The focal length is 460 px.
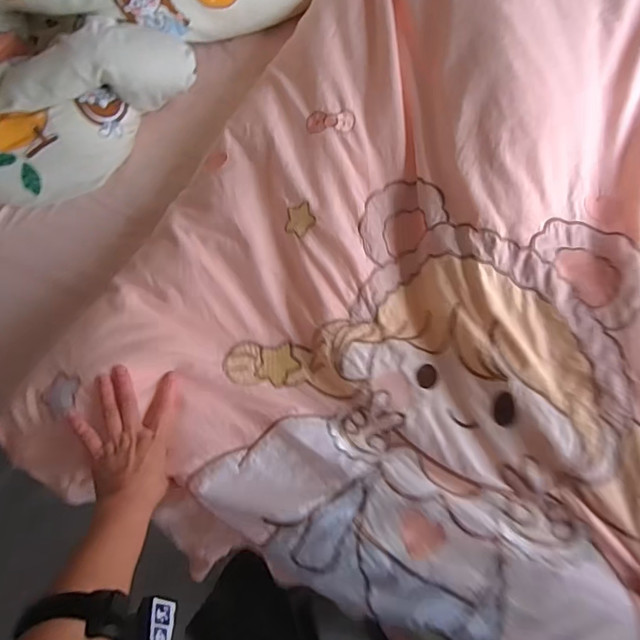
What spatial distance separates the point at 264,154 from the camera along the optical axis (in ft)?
2.116

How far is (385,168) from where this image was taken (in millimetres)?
629

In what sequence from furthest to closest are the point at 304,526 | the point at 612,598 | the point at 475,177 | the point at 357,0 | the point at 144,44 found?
the point at 357,0 > the point at 144,44 > the point at 475,177 > the point at 304,526 > the point at 612,598

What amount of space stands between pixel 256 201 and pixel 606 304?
0.449 m

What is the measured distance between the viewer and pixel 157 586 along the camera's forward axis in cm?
88.2

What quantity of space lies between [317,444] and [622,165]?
1.779ft

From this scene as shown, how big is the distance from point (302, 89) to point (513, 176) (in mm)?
338

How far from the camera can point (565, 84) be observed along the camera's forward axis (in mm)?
588

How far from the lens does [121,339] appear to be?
22.00 inches

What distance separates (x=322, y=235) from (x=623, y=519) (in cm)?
41.8

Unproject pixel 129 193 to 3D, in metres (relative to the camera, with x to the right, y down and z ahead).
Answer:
(-0.293, -0.199, 0.699)

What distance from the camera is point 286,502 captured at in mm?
517

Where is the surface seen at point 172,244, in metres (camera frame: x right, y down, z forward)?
(-0.198, -0.107, 0.620)

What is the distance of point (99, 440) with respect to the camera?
0.499 m

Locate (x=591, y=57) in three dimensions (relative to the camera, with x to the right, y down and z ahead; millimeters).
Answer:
(407, -395, 630)

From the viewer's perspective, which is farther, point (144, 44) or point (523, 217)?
point (144, 44)

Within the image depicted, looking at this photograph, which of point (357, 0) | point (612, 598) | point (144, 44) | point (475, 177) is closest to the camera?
point (612, 598)

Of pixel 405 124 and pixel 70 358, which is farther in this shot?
pixel 405 124

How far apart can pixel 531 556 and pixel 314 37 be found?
28.91 inches

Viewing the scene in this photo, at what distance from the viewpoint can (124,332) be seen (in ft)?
1.847

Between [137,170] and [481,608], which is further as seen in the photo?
[137,170]

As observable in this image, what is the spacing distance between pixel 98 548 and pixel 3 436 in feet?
0.713

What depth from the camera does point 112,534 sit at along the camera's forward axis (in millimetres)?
431
